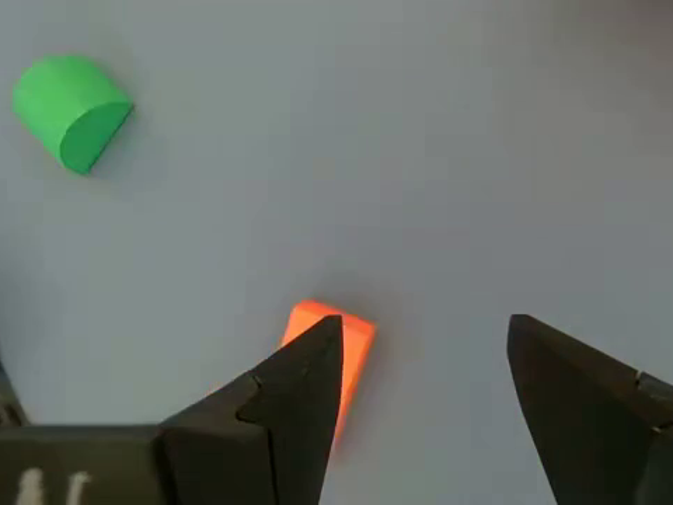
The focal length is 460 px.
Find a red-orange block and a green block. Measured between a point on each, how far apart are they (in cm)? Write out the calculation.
Red-orange block: pixel (355, 351), depth: about 15.7 cm
Green block: pixel (69, 108), depth: about 16.5 cm
Difference across the image: about 13.7 cm
Depth difference = 16.5 - 15.7 = 0.8 cm
Distance = sqrt(difference across the image^2 + depth difference^2) = sqrt(13.7^2 + 0.8^2) = 13.7 cm
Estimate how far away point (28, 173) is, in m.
0.194
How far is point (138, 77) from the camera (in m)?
0.181
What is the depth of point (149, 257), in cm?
18.3
